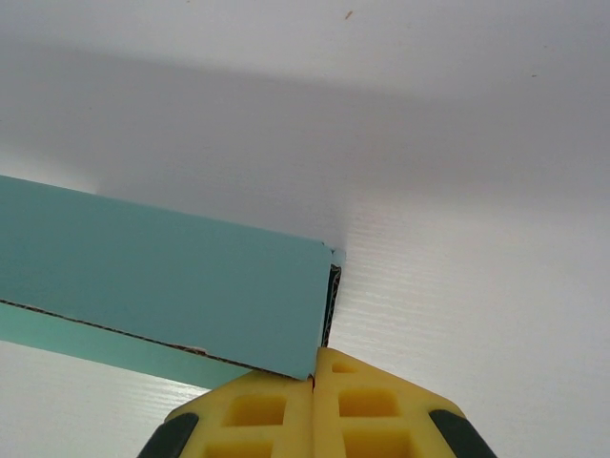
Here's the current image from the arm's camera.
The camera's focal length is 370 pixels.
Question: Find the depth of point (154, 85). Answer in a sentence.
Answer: Looking through the camera, point (154, 85) is about 8.2 inches away.

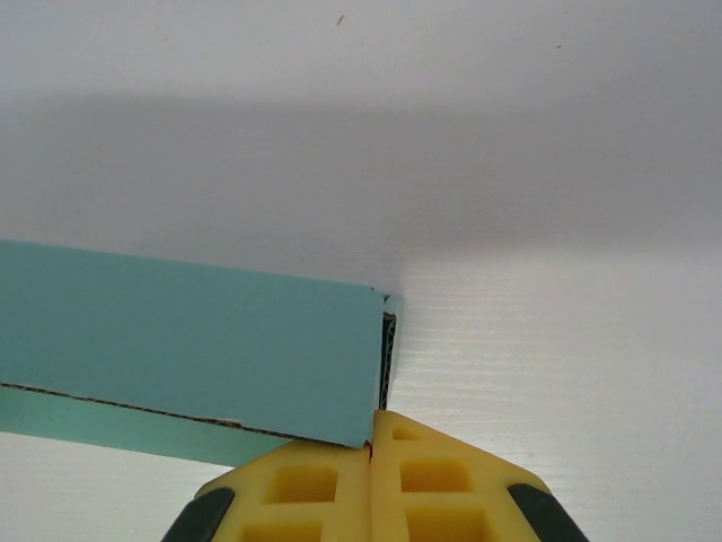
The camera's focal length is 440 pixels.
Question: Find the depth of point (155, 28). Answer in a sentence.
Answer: Looking through the camera, point (155, 28) is about 8.7 inches away.

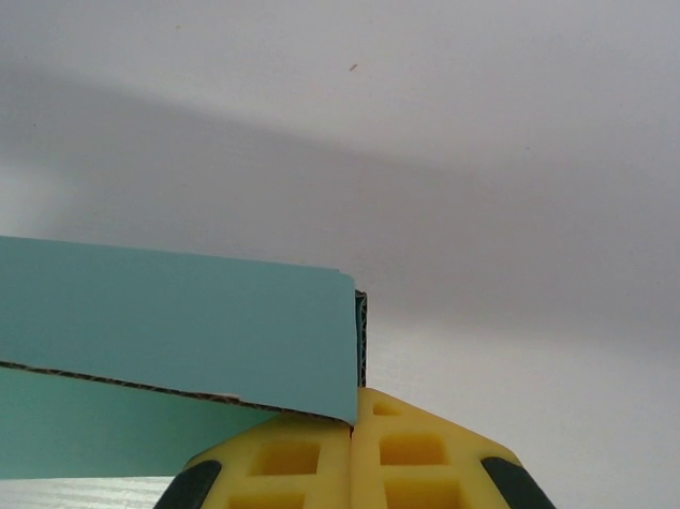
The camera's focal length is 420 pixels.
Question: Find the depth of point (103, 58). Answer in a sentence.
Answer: Looking through the camera, point (103, 58) is about 7.9 inches away.

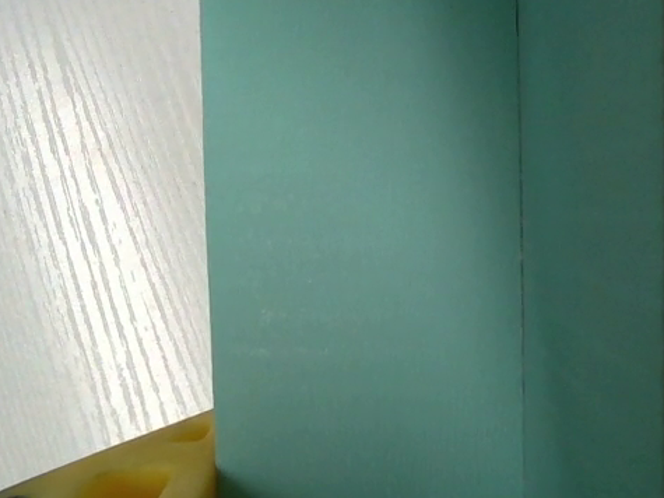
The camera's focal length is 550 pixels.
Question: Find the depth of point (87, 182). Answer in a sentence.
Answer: Looking through the camera, point (87, 182) is about 6.4 inches away.

